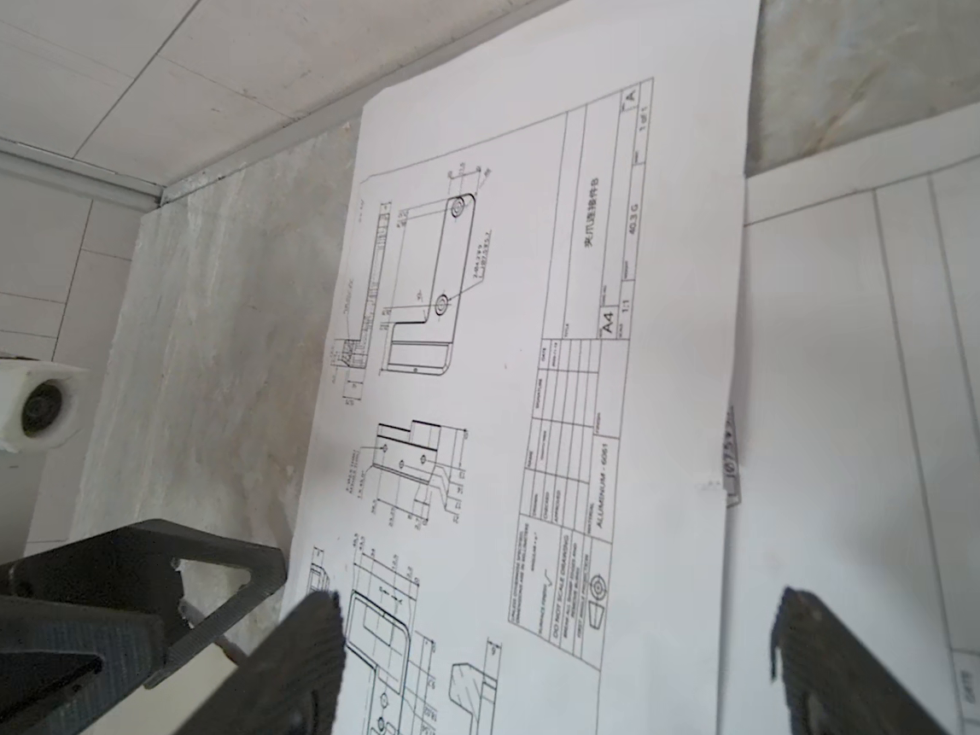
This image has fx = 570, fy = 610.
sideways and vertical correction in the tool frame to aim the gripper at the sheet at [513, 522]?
1.2 cm to the left, then 4.9 cm down
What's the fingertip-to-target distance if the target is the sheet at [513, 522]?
roughly 8.2 cm
